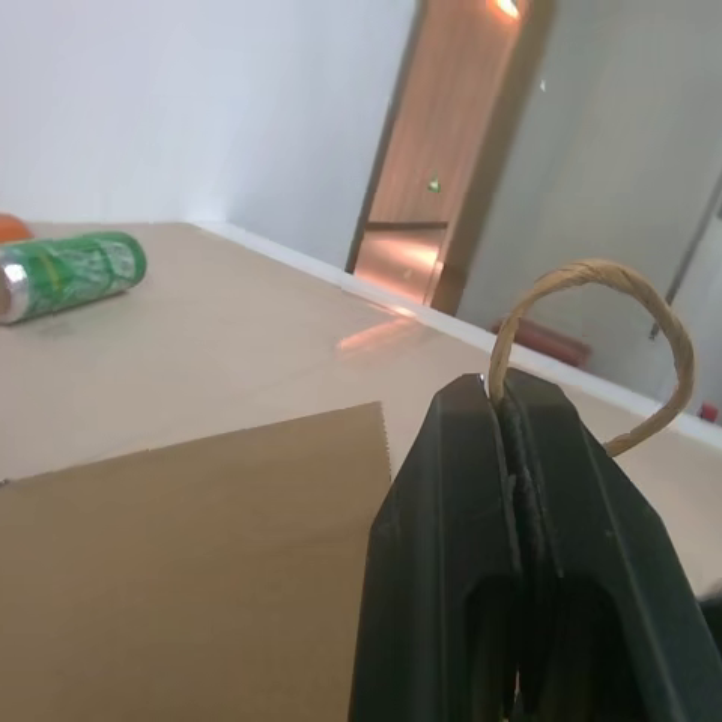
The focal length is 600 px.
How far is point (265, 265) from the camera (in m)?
0.785
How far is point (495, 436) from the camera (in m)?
0.070
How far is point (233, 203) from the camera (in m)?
0.924
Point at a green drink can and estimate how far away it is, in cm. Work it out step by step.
Location: (51, 273)
Endpoints: (46, 239), (55, 312)
Size in pixels = √((55 − 46)² + (312 − 239)²) = 74 px
True size ≈ 5.8 cm
Distance = focal length × true size ÷ size in pixels = 600 × 5.8 ÷ 74 = 47.0 cm
